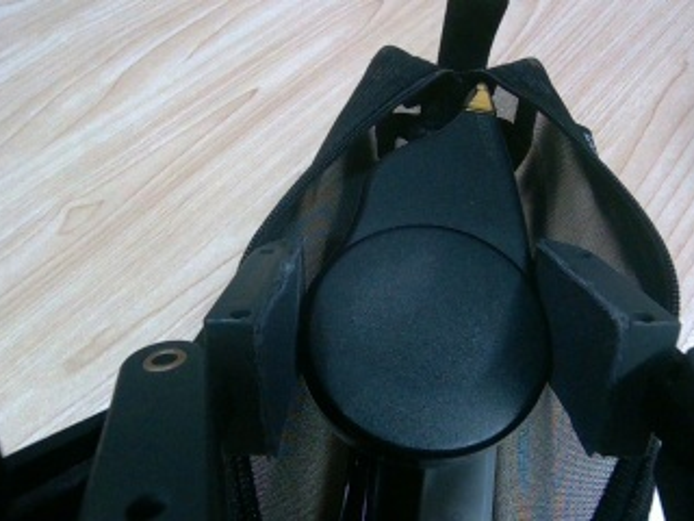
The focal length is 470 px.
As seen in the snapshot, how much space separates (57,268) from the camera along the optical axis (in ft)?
0.651

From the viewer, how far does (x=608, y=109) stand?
222mm

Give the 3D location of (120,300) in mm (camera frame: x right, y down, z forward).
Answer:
(-88, 16, 189)

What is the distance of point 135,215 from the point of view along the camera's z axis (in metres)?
0.209

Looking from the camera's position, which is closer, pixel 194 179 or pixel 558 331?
pixel 558 331

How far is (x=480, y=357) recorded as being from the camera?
8.7 centimetres

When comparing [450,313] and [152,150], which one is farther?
[152,150]

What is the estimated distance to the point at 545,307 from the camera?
3.66 inches

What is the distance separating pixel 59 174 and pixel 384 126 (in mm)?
152

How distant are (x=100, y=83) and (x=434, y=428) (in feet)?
0.835

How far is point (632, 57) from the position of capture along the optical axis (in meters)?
0.239

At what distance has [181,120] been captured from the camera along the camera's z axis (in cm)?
23.6

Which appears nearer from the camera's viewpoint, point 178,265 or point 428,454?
point 428,454

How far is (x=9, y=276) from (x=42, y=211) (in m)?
0.032

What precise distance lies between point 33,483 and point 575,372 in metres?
0.085

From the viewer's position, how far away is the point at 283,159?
219 mm

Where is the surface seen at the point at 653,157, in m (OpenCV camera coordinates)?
(0.141, -0.047, 0.207)
